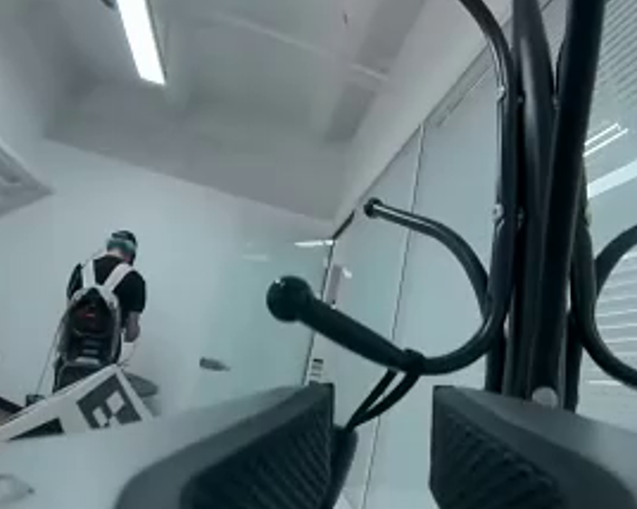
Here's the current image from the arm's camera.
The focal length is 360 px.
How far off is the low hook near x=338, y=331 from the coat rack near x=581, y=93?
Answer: 0.17 m
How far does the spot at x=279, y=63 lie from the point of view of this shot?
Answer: 3.17 m
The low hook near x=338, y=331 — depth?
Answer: 0.19 m
